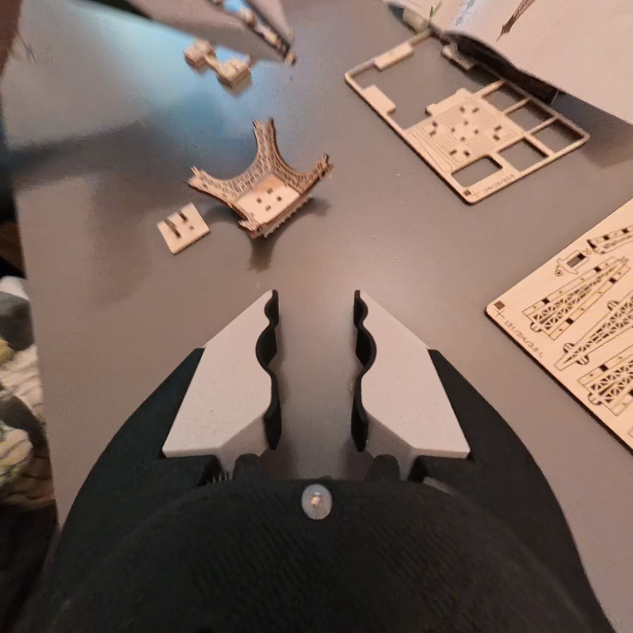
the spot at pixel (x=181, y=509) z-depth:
4.8 centimetres
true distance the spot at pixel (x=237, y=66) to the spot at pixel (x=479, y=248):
27.6 centimetres
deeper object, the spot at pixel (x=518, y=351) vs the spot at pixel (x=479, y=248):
the spot at pixel (x=479, y=248)
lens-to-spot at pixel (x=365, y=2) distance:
26.4 centimetres
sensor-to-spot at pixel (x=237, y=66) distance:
25.1 centimetres
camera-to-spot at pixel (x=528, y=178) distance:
17.3 centimetres
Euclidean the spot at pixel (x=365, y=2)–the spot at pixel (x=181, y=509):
41.5 centimetres
